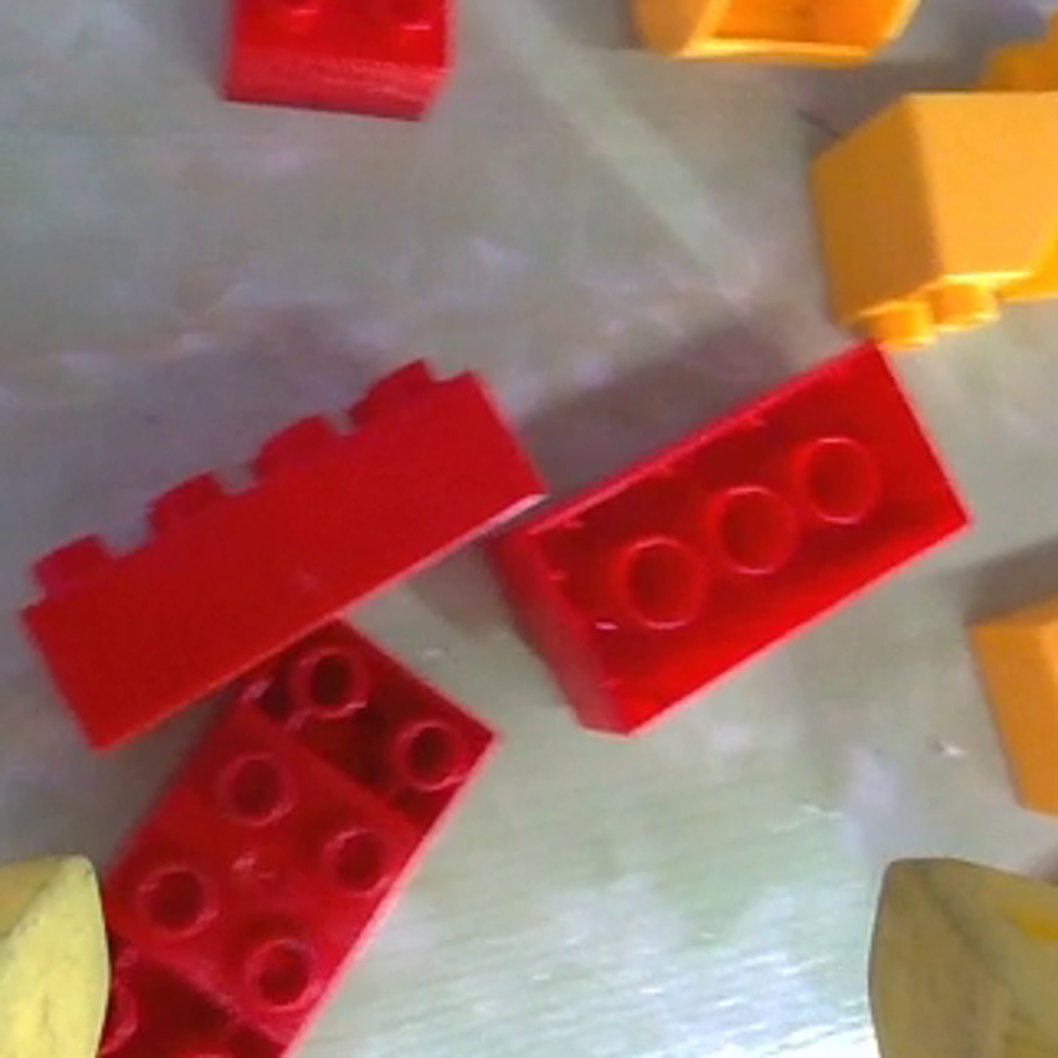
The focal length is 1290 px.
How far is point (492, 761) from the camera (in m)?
0.19
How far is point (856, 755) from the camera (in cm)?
20.6
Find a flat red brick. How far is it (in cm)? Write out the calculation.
Position in the image: (260, 886)
Edges: (151, 811), (359, 948)
Size in the image = sqrt((359 - 151)^2 + (948 - 811)^2) = 249 px
Physical size: about 3.2 cm
Depth = focal length * physical size / size in the image = 1290 * 3.2 / 249 = 16.6 cm
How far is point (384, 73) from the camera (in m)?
0.19
